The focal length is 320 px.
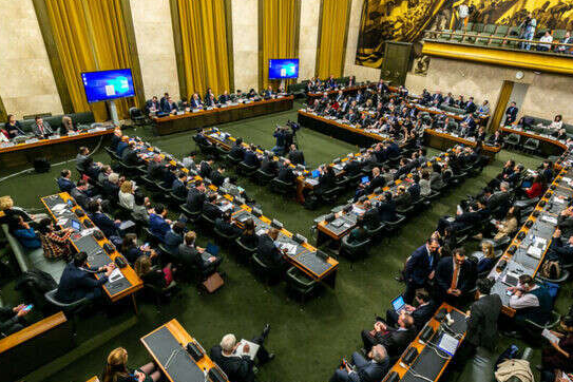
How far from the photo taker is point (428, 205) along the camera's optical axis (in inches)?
351

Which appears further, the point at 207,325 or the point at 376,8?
the point at 376,8

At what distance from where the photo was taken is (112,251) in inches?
224

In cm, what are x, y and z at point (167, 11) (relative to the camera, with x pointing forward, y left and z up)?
(1332, 491, 744)

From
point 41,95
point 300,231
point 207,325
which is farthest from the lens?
point 41,95

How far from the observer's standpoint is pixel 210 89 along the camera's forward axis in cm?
1523

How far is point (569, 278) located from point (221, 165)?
9.38 meters

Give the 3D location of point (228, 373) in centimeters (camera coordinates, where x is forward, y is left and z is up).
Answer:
(385, 69, -217)

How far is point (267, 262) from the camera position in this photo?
224 inches

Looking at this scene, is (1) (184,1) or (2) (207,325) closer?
(2) (207,325)

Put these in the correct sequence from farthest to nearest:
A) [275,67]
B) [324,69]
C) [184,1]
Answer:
[324,69] > [275,67] > [184,1]

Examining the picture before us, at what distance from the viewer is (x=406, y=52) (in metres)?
18.4

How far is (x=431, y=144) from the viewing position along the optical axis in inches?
508

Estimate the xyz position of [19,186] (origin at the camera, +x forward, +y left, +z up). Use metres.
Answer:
(9.06, 7.37, 0.14)

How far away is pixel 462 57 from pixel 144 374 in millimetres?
17045

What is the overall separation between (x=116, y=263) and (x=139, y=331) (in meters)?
1.19

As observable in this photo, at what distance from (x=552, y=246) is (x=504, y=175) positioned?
10.2ft

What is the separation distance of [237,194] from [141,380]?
4.39 m

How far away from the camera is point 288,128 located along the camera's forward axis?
37.9ft

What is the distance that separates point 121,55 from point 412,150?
11.8m

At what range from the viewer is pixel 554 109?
43.4 feet

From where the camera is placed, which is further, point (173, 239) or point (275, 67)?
point (275, 67)

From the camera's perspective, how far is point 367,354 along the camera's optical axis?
15.2ft
